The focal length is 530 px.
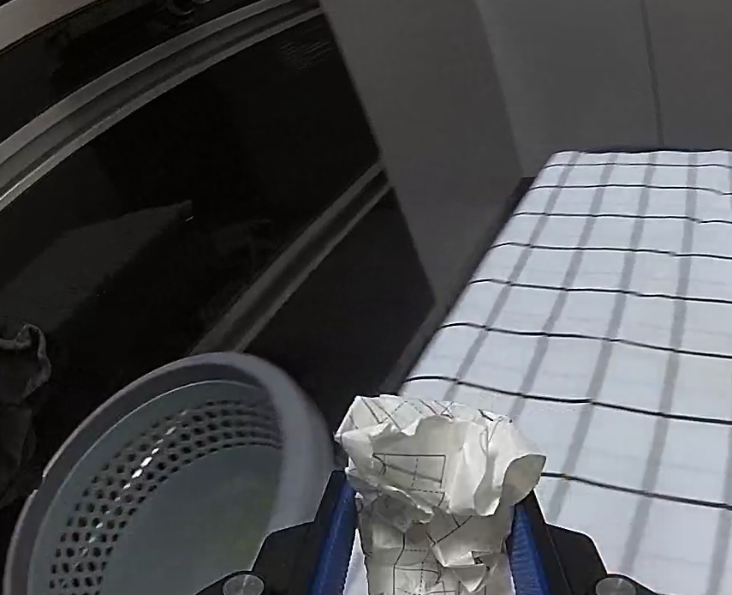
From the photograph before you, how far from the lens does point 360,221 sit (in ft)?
2.484

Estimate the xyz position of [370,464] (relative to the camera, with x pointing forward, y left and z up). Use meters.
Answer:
(0.106, -0.001, -0.034)

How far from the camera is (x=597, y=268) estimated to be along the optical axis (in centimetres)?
32.9

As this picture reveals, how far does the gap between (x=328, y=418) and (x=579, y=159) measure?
0.474 meters

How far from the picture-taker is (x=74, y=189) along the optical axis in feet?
1.391

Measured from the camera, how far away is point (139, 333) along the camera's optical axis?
490 millimetres

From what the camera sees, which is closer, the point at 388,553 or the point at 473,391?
the point at 388,553

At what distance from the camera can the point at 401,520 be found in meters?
0.104

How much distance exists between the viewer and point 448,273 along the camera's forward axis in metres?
0.974

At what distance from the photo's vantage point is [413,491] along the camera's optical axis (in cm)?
10.3

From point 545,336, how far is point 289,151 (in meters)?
0.446

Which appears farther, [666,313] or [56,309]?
[56,309]

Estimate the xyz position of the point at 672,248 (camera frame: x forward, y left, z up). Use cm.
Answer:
(31.8, -20.8, 4.0)

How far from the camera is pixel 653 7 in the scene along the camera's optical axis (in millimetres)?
801

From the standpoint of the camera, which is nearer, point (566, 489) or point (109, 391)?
point (566, 489)

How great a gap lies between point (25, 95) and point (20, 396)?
33.2cm

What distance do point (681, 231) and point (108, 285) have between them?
0.489m
